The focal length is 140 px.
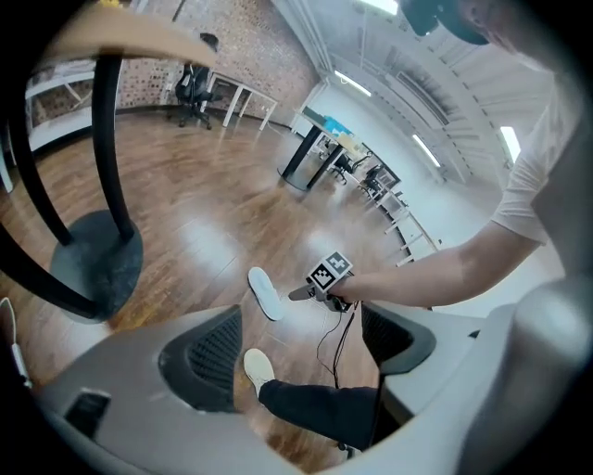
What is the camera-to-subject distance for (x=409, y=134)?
3698 millimetres

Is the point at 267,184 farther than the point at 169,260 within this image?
Yes

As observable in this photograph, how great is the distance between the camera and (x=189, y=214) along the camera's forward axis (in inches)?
28.70

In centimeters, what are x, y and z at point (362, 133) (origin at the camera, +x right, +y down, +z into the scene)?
(253.2, -407.3, 451.1)

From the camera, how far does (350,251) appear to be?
5.293ft

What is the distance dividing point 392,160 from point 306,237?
5821mm

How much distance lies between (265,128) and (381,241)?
3983mm

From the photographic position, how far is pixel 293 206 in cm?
147.0

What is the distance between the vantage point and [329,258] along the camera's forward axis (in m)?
0.355

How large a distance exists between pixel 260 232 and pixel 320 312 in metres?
0.693

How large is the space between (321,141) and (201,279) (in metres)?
6.354

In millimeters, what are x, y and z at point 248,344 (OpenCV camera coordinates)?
(-229, 501, 529)

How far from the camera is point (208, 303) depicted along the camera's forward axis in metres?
0.541

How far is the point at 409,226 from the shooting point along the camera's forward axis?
177.52 inches

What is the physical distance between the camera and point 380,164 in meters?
4.916

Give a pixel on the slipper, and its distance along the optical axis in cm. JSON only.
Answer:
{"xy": [262, 293], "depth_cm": 71.5}

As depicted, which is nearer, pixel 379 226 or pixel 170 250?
pixel 170 250

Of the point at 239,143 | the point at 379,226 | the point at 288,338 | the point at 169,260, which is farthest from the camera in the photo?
the point at 379,226
